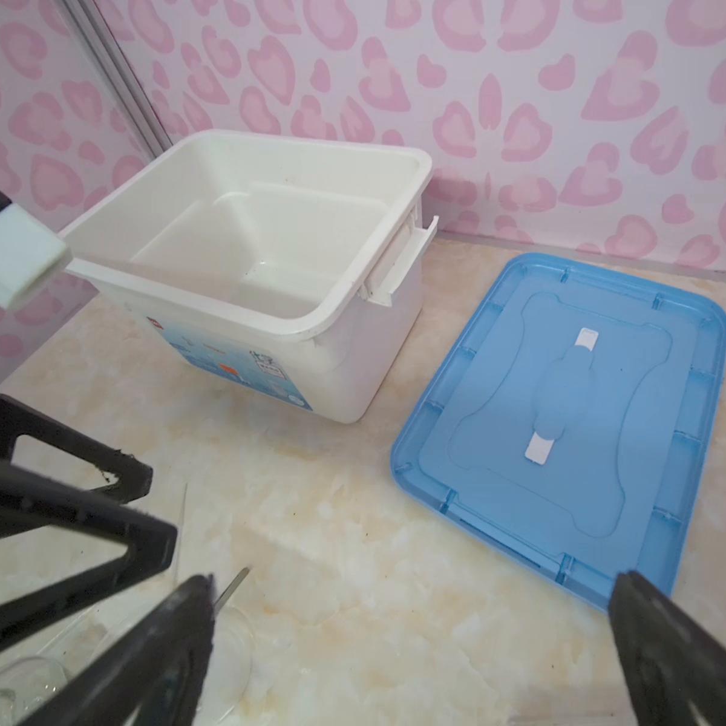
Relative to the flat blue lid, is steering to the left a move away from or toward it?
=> Away from.
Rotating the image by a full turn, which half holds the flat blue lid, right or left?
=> Right.
